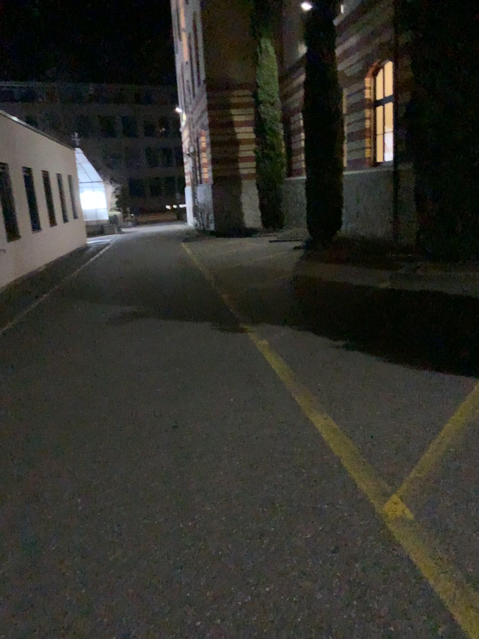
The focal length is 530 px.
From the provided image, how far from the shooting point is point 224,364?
4883 millimetres

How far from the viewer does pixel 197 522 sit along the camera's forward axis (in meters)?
2.56

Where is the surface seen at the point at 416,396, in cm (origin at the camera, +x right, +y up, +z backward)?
(127, -60, -378)

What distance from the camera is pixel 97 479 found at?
304cm

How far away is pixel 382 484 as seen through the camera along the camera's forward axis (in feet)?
9.02

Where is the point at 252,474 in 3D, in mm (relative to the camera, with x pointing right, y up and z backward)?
(75, -896, -2941)

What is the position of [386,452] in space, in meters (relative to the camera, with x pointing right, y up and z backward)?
(0.85, -0.80, -3.05)

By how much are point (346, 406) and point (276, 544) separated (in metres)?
1.55

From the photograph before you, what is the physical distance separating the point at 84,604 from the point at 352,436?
1.80 meters

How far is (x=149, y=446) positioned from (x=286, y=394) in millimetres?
1173

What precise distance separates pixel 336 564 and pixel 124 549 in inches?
37.3

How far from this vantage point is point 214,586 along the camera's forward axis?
2.12 metres

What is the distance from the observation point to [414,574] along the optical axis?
2.07 meters

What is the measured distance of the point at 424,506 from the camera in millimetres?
2500

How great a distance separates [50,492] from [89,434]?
28.0 inches

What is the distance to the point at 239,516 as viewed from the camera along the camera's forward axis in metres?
2.57

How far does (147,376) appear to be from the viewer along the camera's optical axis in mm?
4719
